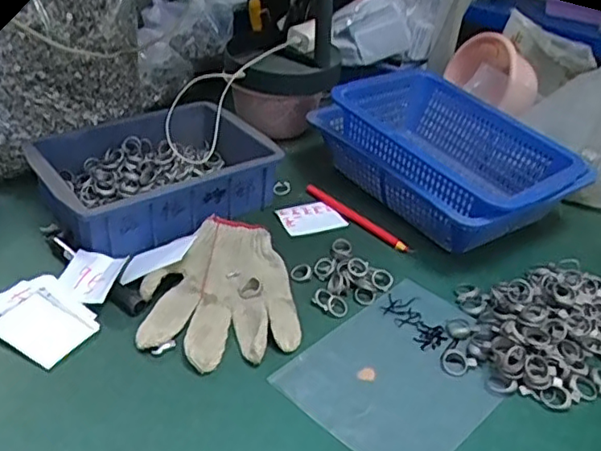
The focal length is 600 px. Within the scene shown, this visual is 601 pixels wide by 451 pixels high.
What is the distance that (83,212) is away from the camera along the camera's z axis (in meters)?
0.579

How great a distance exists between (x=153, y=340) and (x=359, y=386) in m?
0.181

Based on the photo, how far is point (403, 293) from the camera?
604 millimetres

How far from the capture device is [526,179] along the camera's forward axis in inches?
29.98

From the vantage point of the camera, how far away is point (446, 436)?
46.2 cm

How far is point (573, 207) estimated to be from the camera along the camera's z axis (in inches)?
30.64

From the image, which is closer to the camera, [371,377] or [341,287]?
[371,377]

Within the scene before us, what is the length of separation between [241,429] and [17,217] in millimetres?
385

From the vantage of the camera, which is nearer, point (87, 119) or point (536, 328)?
point (536, 328)

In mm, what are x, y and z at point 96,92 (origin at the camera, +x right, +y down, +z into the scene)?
(-247, -161, 722)

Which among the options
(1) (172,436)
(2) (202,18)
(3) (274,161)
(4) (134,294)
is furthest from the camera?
(2) (202,18)

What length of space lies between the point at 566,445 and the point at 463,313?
15.4cm

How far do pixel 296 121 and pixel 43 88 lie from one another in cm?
34.3

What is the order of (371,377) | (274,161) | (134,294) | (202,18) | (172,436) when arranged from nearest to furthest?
(172,436) < (371,377) < (134,294) < (274,161) < (202,18)

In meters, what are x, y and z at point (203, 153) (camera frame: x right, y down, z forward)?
(-0.129, -0.095, 0.792)

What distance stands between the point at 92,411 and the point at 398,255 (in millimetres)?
355

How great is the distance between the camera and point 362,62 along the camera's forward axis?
3.333 ft

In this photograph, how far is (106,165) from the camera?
2.343 feet

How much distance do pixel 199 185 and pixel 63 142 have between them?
7.71 inches

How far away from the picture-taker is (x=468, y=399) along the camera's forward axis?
1.646 feet

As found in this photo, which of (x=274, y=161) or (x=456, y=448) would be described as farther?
(x=274, y=161)

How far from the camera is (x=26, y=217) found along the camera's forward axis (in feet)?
2.204

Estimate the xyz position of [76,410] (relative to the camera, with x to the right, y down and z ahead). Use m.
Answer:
(-0.174, 0.143, 0.463)
